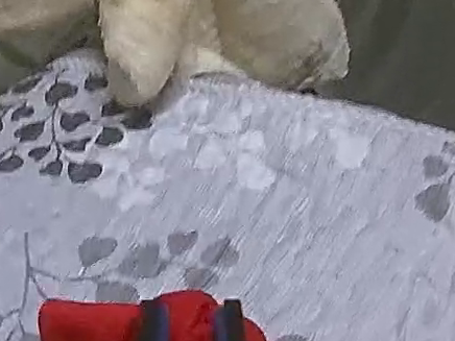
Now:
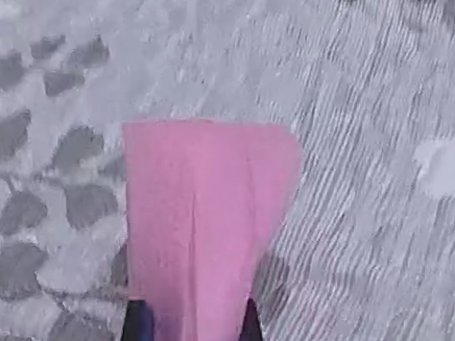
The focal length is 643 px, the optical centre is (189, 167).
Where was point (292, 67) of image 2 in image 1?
[390, 282]
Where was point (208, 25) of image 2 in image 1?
[321, 236]
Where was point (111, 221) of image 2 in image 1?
out of view
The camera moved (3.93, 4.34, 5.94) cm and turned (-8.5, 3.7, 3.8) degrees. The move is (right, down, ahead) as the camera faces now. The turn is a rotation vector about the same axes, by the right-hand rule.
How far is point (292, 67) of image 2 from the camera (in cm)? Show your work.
In image 1: (390, 282)
Lens distortion: too large to triangulate
Depth ≈ 24.3 cm
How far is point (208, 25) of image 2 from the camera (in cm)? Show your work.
In image 1: (321, 236)
Lens distortion: small
With the camera's turn undone = (321, 236) rotated by (8.5, -3.7, -3.8) degrees = (279, 133)
Shift in y = 133 - 25 = 108 px
Pixels from centre = 133 - 167 = -34 px
Depth = (focal length × move down - pixels from centre × move ahead) / shift = (643 × 4.34 - (-34) × 5.94) / 108 = (2790.62 - (-201.96)) / 108 = 2992.58 / 108 = 27.7 cm
